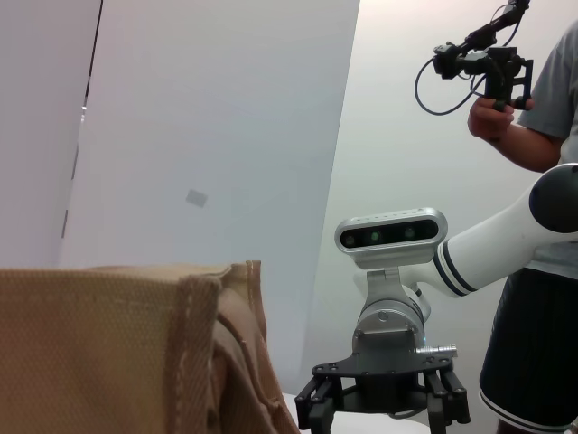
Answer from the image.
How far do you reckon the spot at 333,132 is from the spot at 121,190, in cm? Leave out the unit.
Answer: 35.1
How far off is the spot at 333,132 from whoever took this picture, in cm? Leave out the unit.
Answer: 87.0
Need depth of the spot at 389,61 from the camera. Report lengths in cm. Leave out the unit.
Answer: 232.1
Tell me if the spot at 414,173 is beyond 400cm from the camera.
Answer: No
